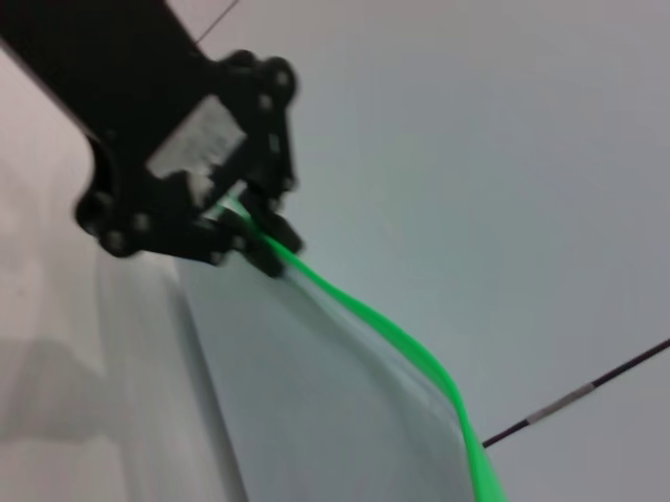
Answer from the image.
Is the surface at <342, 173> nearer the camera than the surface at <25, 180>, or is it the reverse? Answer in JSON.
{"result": "surface at <25, 180>"}
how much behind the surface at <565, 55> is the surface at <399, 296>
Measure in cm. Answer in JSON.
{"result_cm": 6.3}
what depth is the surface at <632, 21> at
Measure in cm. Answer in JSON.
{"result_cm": 36.4}
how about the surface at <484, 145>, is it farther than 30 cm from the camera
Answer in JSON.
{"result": true}
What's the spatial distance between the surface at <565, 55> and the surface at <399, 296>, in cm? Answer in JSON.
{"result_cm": 18.8}
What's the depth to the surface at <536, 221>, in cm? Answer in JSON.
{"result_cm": 39.6}
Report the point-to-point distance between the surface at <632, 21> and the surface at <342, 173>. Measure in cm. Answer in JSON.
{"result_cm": 21.2}
